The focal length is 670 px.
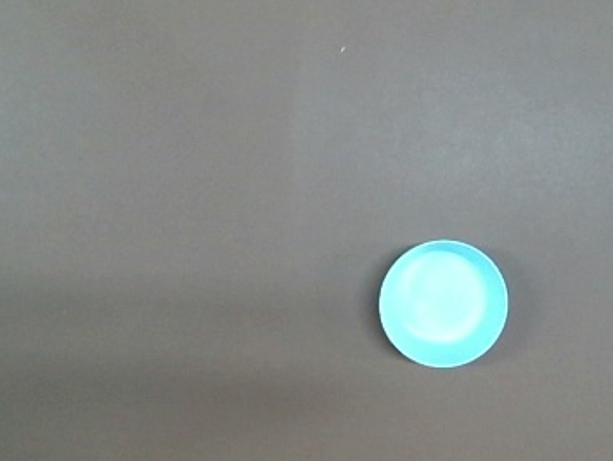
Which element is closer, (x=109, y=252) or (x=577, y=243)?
(x=577, y=243)

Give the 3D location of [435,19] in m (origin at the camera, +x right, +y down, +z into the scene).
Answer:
(0.124, -0.200, 0.645)

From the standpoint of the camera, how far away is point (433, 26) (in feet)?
2.118

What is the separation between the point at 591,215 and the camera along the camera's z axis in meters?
0.636

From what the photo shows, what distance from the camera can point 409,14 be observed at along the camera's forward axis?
0.648 metres

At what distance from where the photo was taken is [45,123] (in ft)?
2.272

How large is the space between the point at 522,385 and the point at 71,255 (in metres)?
0.470

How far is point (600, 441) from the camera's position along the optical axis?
25.33 inches

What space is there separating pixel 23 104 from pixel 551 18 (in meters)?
0.516

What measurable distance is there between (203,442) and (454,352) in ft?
0.898

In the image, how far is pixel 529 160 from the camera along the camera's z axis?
0.640 metres

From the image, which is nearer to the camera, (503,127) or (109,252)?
(503,127)

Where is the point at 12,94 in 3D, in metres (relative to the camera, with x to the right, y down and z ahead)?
(-0.281, -0.130, 0.695)

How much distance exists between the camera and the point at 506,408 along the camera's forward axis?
0.653m

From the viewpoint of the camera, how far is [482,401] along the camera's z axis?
65.6 cm

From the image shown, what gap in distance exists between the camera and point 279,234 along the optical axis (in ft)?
2.202

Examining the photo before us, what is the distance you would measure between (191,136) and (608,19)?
0.417 m

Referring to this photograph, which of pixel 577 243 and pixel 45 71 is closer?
pixel 577 243

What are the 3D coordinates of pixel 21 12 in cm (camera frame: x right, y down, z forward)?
(-26.9, -20.6, 69.0)

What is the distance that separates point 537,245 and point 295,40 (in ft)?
1.008

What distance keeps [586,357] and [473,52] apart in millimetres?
322
